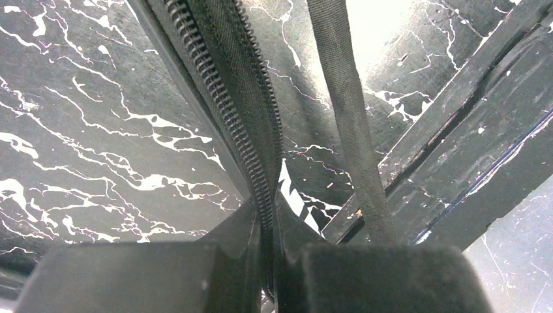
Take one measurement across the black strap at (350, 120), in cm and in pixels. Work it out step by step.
Actual span ≈ 2.7 cm
Endpoints: (336, 124), (367, 117)
Span in the image = √((367 - 336)² + (124 - 117)²) = 32 px
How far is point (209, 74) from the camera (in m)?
0.089
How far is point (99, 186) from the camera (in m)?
0.272
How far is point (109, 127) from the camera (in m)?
0.250
